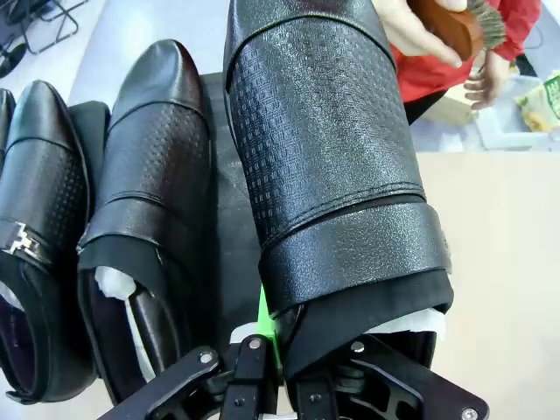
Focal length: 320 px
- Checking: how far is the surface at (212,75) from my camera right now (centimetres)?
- 23.9 centimetres
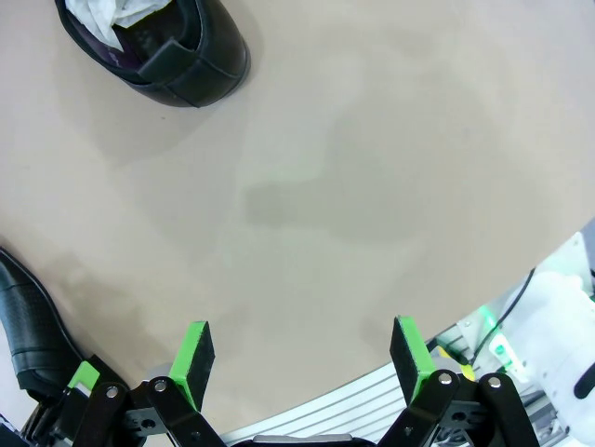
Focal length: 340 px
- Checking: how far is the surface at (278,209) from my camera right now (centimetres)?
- 26.2 centimetres
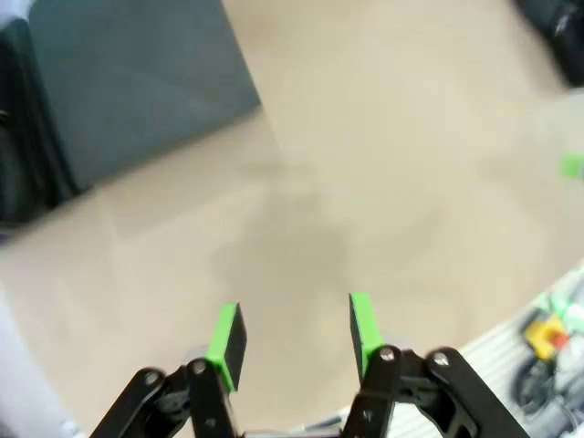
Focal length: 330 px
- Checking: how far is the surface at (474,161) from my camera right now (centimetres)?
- 38.7 centimetres
